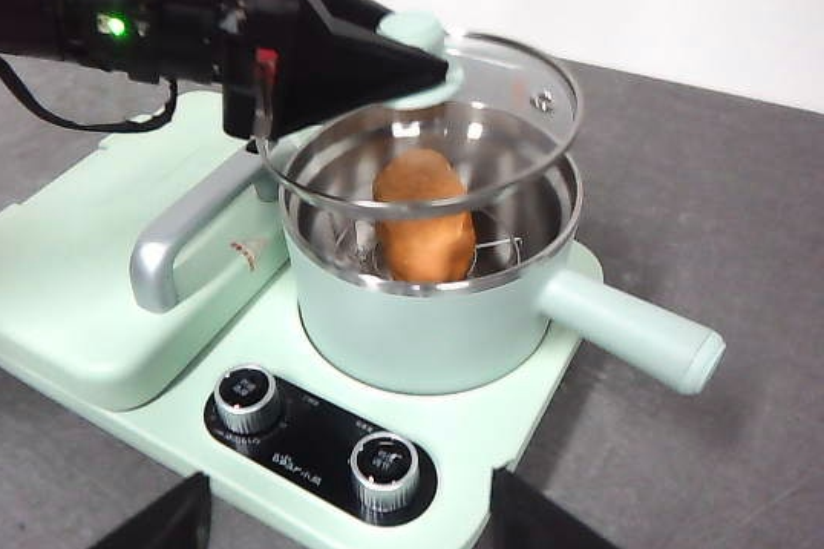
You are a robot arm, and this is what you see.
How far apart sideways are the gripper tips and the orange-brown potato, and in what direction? 0.041 m to the right.
